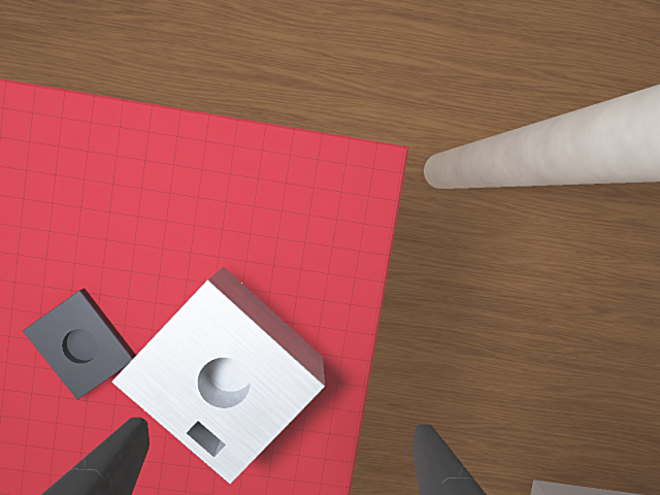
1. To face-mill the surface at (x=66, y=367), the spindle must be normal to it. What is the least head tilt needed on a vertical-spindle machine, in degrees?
0°.
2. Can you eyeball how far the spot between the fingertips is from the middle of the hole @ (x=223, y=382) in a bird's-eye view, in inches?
2.7 inches.
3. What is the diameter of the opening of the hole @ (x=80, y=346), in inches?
1.0 inches.
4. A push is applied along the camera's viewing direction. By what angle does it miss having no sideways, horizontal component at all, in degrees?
6°.
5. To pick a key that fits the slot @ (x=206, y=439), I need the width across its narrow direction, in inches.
0.5 inches.
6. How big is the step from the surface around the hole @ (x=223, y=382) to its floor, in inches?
1.1 inches.
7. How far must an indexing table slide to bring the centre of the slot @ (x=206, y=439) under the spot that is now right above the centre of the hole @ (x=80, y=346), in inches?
4.3 inches.
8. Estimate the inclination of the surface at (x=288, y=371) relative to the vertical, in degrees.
90°.
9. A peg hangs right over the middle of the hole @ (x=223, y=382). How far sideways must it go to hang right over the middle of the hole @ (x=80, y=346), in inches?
4.4 inches.
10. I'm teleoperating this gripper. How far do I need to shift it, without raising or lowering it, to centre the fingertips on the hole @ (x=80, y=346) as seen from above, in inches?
6.4 inches.
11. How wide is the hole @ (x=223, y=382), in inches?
1.3 inches.
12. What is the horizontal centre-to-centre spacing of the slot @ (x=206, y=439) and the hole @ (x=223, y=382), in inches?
1.5 inches.
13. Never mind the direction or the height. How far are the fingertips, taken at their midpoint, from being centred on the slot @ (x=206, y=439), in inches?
4.1 inches.
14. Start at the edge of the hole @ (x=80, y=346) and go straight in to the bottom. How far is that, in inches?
0.3 inches.
